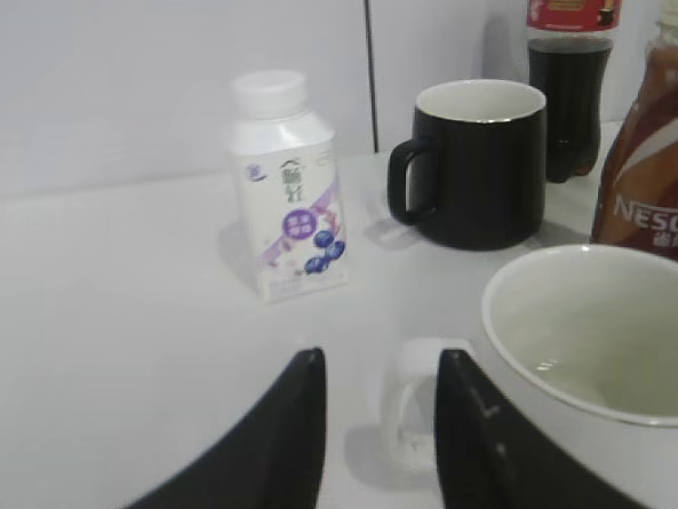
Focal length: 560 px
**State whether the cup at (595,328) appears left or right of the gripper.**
right

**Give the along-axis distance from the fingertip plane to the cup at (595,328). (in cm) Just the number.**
8.7

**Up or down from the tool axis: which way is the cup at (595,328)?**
down

